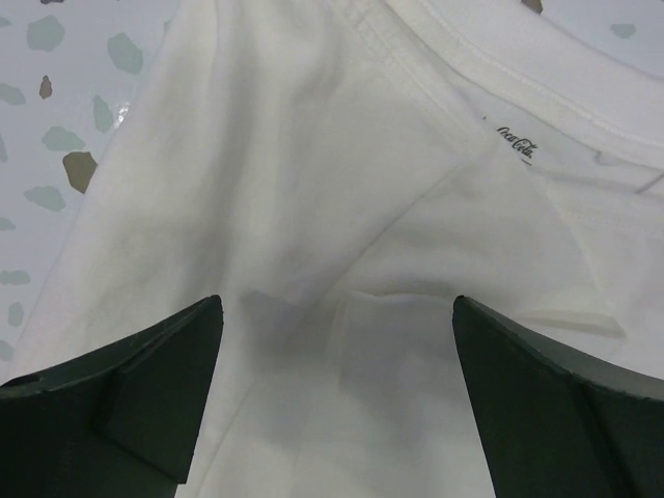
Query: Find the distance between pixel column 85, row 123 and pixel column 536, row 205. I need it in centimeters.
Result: 17.7 cm
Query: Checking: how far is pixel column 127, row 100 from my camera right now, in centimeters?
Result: 15.5 cm
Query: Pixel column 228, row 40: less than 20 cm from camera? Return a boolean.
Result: true
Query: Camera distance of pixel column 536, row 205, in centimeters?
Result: 15.4 cm
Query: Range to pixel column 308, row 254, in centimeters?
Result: 16.3 cm
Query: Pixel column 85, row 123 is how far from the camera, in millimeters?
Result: 157 mm
